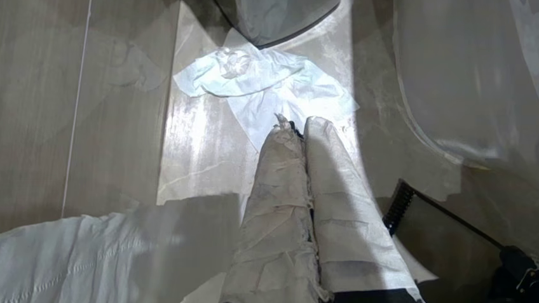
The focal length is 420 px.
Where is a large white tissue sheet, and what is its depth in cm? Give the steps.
Location: (271, 82)
Endpoints: (240, 124), (294, 55)
Size in the image = √((294 − 240)² + (124 − 55)²) = 88 px
True size ≈ 13.4 cm
Distance from the camera = focal length × true size ÷ size in the image = 420 × 13.4 ÷ 88 = 64.0 cm
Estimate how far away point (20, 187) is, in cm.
30.1
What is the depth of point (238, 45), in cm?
62.8
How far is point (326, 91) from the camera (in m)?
0.64
